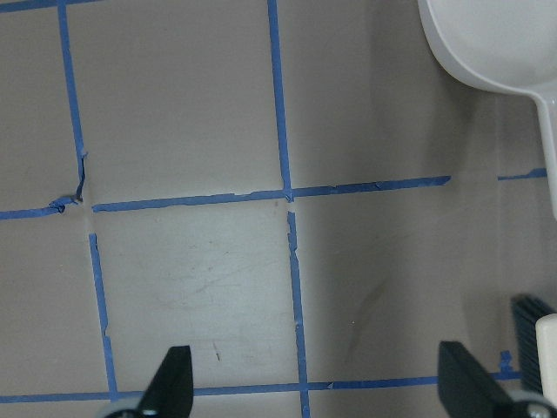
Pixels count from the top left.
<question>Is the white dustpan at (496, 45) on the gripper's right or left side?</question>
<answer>right</answer>
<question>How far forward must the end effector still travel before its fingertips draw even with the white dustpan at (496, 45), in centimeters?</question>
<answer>29.5 centimeters</answer>
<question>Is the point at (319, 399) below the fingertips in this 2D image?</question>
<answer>yes</answer>
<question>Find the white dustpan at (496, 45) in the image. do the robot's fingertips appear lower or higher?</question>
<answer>lower</answer>
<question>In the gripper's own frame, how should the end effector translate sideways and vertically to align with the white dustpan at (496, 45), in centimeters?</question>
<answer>right by 22.1 centimeters, up by 20.6 centimeters</answer>
